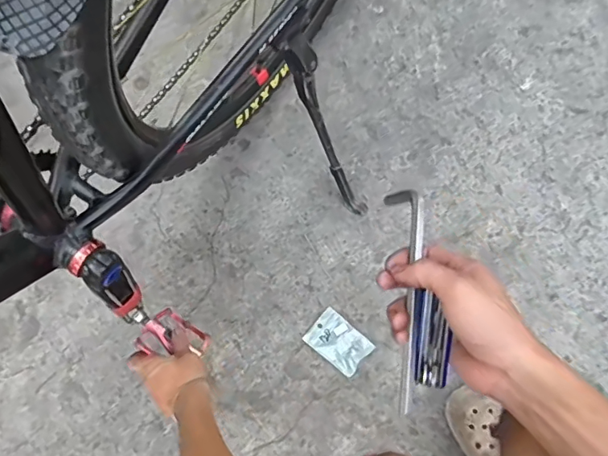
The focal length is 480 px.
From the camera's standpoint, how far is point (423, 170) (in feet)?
2.782

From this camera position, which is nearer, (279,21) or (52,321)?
(279,21)

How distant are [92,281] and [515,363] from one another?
0.403 m

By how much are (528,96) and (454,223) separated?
27.8 cm

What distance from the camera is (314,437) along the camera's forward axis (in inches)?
29.83

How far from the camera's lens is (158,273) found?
820mm

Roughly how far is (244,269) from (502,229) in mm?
445

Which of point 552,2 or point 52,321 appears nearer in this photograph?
point 52,321

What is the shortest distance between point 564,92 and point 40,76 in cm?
86.1

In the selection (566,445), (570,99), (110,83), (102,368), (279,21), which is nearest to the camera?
(566,445)

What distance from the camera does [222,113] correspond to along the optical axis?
72.5 cm

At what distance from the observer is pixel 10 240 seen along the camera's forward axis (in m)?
0.449

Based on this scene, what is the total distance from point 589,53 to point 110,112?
0.871 metres

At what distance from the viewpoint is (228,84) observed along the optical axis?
516mm

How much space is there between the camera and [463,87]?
34.45 inches

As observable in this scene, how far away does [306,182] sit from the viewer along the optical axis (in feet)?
2.772

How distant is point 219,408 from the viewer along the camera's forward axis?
767mm

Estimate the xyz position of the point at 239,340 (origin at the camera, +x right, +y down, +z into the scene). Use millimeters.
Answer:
(-105, 183, 790)

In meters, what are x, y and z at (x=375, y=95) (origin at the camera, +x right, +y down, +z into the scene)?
(0.131, -0.244, 0.883)

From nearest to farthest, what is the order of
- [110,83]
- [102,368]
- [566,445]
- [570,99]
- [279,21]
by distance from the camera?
[566,445]
[110,83]
[279,21]
[102,368]
[570,99]

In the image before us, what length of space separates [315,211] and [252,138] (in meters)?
0.179

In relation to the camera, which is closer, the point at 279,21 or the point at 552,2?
the point at 279,21

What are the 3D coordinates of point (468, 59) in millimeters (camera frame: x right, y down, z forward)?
(306, -314, 890)
